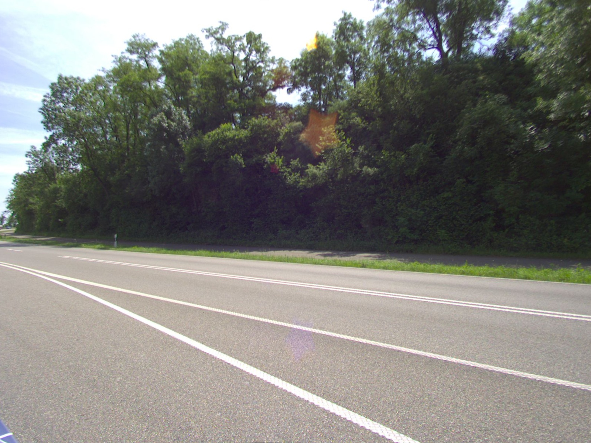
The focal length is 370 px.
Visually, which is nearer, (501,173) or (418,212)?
(501,173)

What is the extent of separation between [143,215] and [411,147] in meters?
27.4

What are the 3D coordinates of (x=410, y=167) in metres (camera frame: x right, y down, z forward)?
(6.02, -2.76, 19.99)

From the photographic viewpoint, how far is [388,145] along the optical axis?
21.9 meters

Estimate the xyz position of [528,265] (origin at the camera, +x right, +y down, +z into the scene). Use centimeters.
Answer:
(870, 163, 1458)

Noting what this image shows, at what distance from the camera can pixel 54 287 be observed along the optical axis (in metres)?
9.66

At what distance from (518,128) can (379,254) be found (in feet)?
27.0

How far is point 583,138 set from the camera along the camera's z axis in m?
17.3

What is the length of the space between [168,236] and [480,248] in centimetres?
2651

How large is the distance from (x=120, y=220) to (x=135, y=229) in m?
4.10

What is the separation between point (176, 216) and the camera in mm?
32806

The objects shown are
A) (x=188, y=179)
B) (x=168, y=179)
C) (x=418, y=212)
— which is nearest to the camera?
(x=418, y=212)

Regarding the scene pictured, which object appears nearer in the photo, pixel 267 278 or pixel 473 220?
pixel 267 278

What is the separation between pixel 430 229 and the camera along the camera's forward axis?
1905 cm

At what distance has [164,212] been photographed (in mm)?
34403

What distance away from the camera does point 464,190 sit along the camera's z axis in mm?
18008

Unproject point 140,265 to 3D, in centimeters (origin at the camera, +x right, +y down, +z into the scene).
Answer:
(-678, 189, 1565)

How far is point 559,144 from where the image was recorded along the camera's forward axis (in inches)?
641

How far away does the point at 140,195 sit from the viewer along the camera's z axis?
114 ft

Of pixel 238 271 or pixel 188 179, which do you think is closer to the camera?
pixel 238 271

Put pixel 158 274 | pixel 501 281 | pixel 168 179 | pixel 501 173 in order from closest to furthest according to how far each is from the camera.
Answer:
pixel 501 281
pixel 158 274
pixel 501 173
pixel 168 179

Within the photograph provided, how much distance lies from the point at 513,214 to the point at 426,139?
6228 millimetres

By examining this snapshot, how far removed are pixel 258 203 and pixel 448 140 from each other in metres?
13.3
